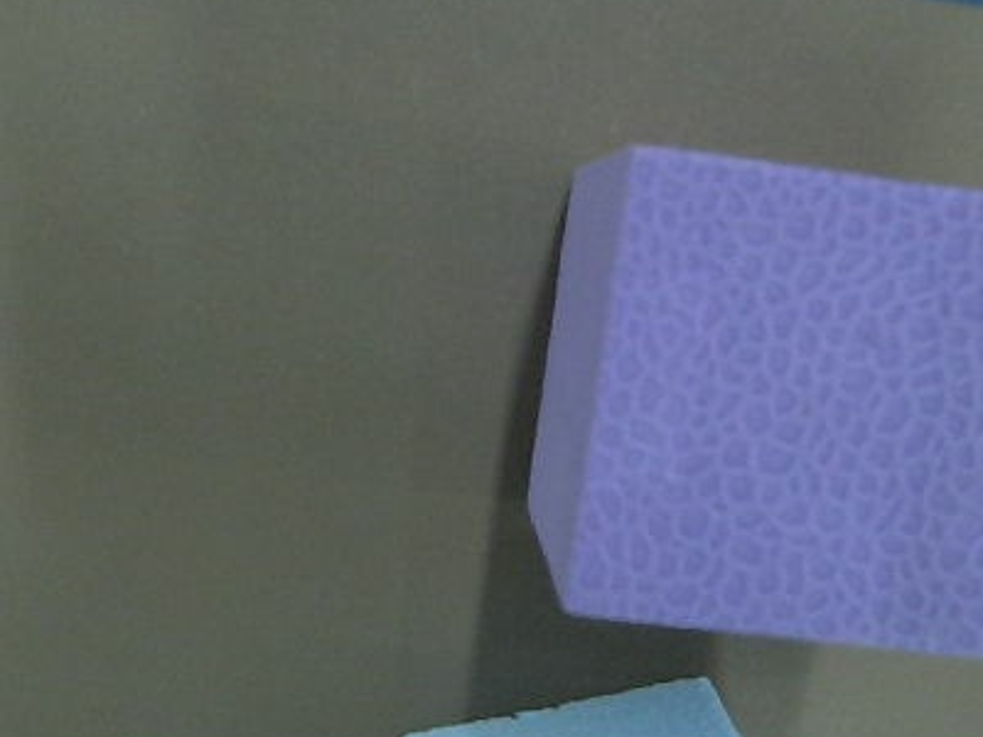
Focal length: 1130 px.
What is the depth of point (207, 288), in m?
0.202
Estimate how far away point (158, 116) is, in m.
0.199
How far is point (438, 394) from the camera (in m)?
0.205
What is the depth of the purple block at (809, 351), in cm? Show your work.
Physical span ≈ 6.0 cm
Edge pixels: (771, 634), (833, 174)
Span in the image = √((833 - 771)² + (634 - 174)²) = 464 px
Depth = focal length · physical span / span in the image = 1130 · 6.0 / 464 = 14.6 cm
